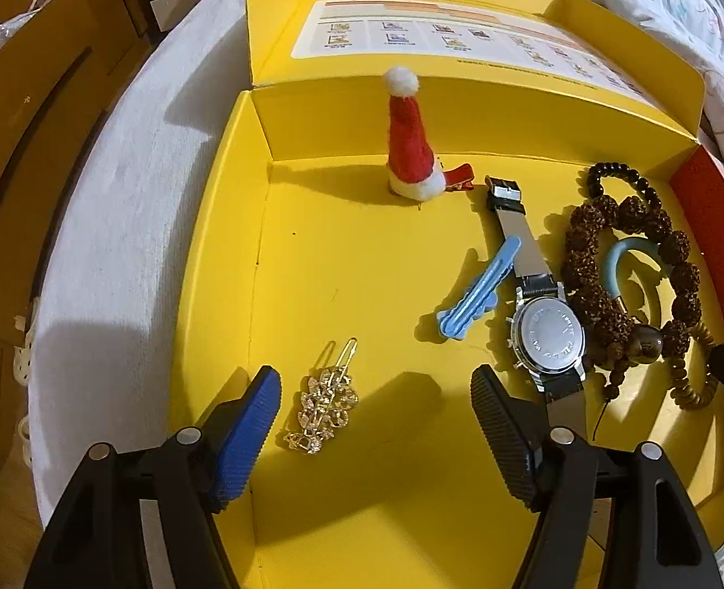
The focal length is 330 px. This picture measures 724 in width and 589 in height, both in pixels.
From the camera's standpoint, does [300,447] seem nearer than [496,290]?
Yes

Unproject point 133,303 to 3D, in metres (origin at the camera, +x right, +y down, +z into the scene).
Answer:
(-0.118, 0.005, 0.144)

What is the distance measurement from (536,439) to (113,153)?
31.0 cm

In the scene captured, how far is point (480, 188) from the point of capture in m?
0.173

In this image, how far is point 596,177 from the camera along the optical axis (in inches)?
6.60

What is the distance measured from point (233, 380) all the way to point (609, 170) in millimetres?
257

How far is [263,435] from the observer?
0.323 feet

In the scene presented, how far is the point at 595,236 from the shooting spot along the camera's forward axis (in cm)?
13.7

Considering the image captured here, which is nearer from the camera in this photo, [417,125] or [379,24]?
[417,125]

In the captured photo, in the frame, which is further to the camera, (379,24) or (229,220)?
(379,24)

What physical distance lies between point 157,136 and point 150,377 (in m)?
0.166

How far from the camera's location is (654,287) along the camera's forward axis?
14.5 centimetres

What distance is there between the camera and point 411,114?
0.125 metres

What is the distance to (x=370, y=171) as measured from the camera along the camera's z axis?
0.586ft

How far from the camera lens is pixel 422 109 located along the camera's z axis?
0.511ft

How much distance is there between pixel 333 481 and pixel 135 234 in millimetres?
165

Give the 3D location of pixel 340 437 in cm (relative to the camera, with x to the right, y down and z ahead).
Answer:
(-0.9, 5.8, 12.8)

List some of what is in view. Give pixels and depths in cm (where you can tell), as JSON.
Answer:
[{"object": "brown bead bracelet", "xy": [633, 256]}, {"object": "open yellow box", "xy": [313, 268], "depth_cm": 15.7}, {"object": "Santa hat clip", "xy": [412, 140], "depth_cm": 13.5}, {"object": "gold rhinestone hair clip", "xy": [325, 403], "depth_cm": 13.1}, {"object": "blue hair clip", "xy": [476, 296], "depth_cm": 13.8}, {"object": "silver watch", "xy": [546, 335], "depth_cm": 12.8}]
